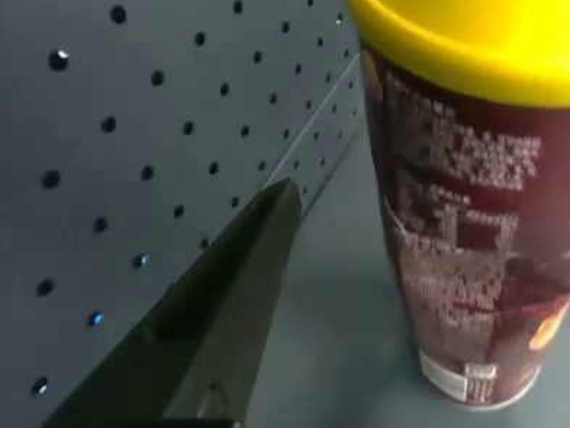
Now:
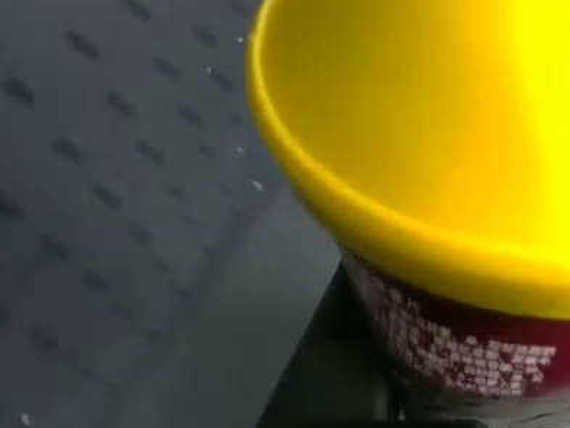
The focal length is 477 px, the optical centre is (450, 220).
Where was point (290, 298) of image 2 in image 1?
[368, 272]
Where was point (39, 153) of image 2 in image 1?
[179, 143]
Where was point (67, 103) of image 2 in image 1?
[197, 102]
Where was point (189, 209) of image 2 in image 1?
hidden
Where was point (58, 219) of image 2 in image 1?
[189, 199]
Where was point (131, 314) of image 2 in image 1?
hidden
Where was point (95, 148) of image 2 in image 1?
[214, 140]
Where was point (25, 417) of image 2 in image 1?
hidden
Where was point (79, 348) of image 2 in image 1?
hidden
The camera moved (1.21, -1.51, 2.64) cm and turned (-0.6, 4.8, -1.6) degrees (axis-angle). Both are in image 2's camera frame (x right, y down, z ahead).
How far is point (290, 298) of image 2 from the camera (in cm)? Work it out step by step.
In image 1: (368, 272)
Lens distortion: small
With the camera's turn undone = (368, 272) rotated by (0.6, -4.8, 1.6) degrees = (325, 265)
Parallax in x = 325 − 290 = 35 px
Pixels from centre = 325 − 450 = -125 px
Depth = (focal length × move right − pixels from centre × move ahead) / parallax = (477 × 1.21 − (-125) × 2.64) / 35 = (577.17 − (-330)) / 35 = 907.17 / 35 = 25.9 cm
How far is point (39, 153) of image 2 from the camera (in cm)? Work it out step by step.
In image 1: (179, 143)
Lens distortion: small
With the camera's turn undone = (179, 143) rotated by (0.6, -4.8, 1.6) degrees = (125, 125)
Parallax in x = 125 − 39 = 86 px
Pixels from centre = 125 − 450 = -325 px
Depth = (focal length × move right − pixels from centre × move ahead) / parallax = (477 × 1.21 − (-325) × 2.64) / 86 = (577.17 − (-858)) / 86 = 1435.17 / 86 = 16.7 cm
